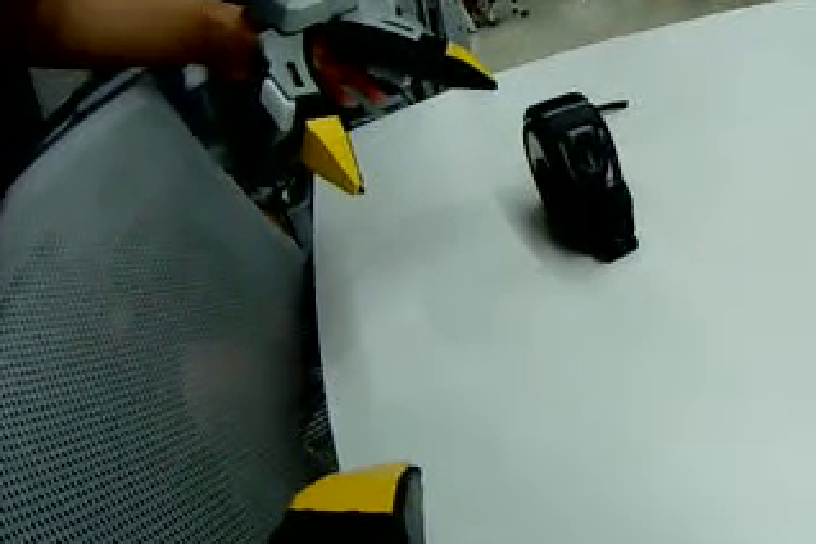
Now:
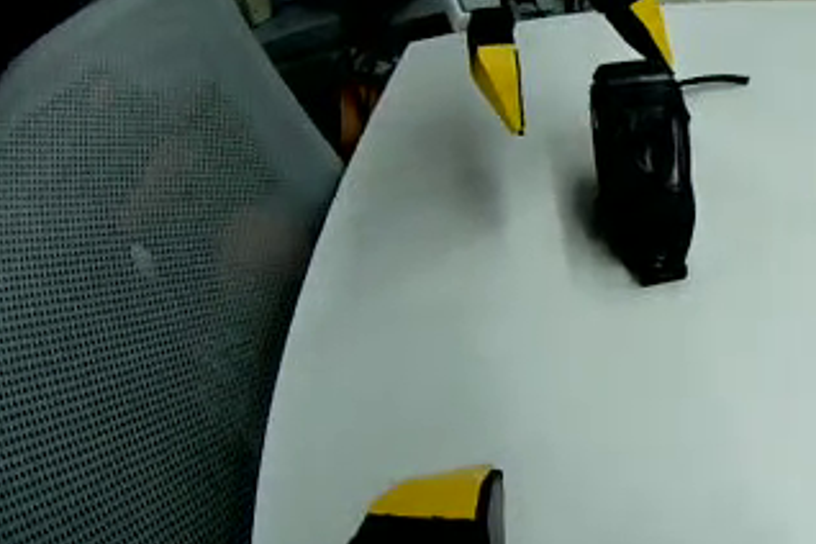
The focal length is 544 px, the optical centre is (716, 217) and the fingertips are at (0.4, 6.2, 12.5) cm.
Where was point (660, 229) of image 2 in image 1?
[610, 216]
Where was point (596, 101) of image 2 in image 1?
[533, 134]
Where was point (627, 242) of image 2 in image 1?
[584, 234]
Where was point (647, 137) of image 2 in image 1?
[586, 146]
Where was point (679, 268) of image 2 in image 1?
[632, 241]
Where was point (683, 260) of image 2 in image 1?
[633, 234]
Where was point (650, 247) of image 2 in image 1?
[606, 232]
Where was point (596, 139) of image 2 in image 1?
[534, 166]
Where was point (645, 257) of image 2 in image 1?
[603, 241]
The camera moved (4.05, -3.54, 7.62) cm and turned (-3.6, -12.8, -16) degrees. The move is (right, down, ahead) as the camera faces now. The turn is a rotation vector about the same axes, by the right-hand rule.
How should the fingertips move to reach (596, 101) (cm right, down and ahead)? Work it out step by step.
Match in image 1: (533, 134)
Lens distortion: small
Without the rotation = (533, 134) rotated by (3.6, 12.8, 16) degrees = (691, 74)
Disparity in x = 691 - 596 = 95 px
Pixels from centre = 691 - 716 = -25 px
Depth = (focal length × move right - pixels from centre × move ahead) / disparity = (544 × 4.05 - (-25) × 7.62) / 95 = (2203.2 - (-190.5)) / 95 = 2393.7 / 95 = 25.2 cm
Right of the camera ≈ -5.7 cm
Down from the camera ≈ -5.6 cm
From the fingertips = (right, down, depth) - fingertips = (-5.7, -5.6, 25.2) - (0.4, 6.2, 12.5) = (-6.1, -11.8, 12.7) cm
Would the fingertips close on that exact spot? no
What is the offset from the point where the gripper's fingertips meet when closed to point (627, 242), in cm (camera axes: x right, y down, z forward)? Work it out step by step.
Match in image 1: (584, 234)
Lens distortion: small
Without the rotation = (584, 234) rotated by (3.6, 12.8, 16) degrees = (712, 181)
Disparity in x = 712 - 627 = 85 px
Pixels from centre = 712 - 716 = -4 px
Depth = (focal length × move right - pixels from centre × move ahead) / disparity = (544 × 4.05 - (-4) × 7.62) / 85 = (2203.2 - (-30.48)) / 85 = 2233.68 / 85 = 26.3 cm
Right of the camera = (x - centre x) × depth / focal length = (627 - 716) × 26.3 / 544 = -4.3 cm
Down from the camera = (y - centre y) × depth / focal length = (242 - 217) × 26.3 / 544 = 1.2 cm
From the fingertips = (right, down, depth) - fingertips = (-4.3, 1.2, 26.3) - (0.4, 6.2, 12.5) = (-4.7, -5.0, 13.8) cm
Would the fingertips close on that exact spot? no
